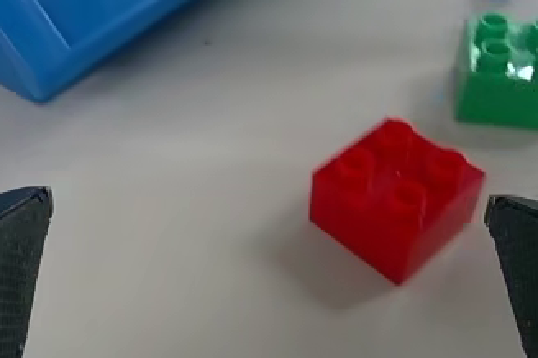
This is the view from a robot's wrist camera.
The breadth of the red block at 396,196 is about 3.8cm.
